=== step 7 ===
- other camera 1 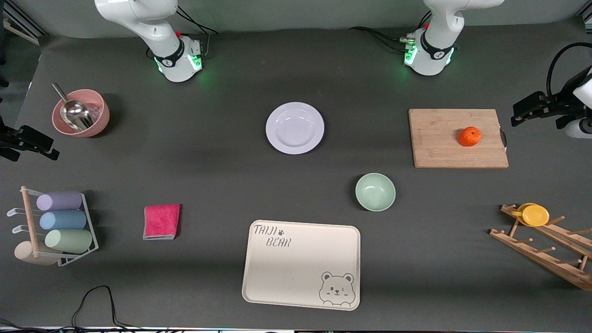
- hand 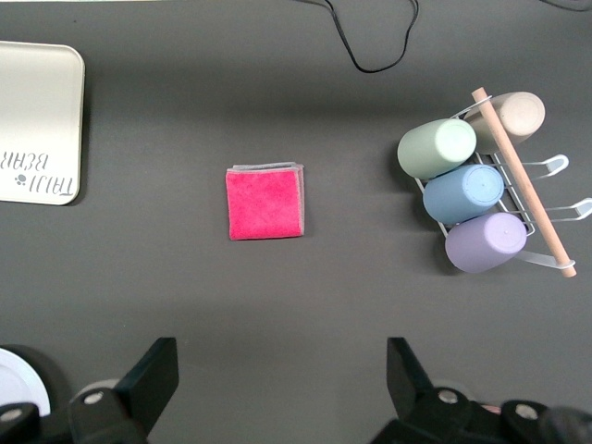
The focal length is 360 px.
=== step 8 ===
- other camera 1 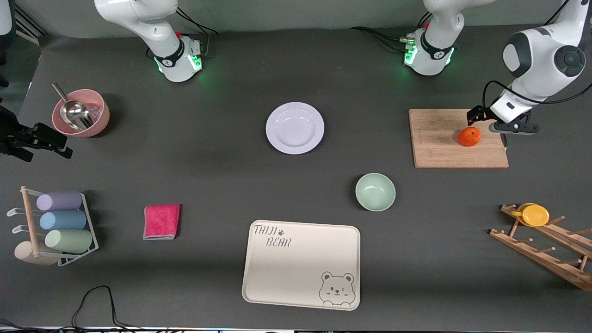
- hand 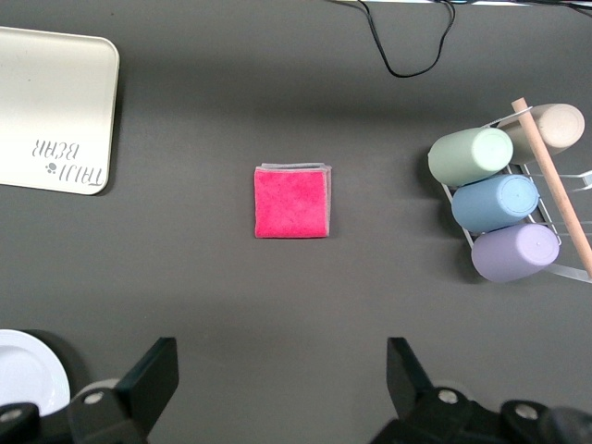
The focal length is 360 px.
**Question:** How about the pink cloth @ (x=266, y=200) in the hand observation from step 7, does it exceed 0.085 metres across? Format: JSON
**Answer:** {"answer": true}

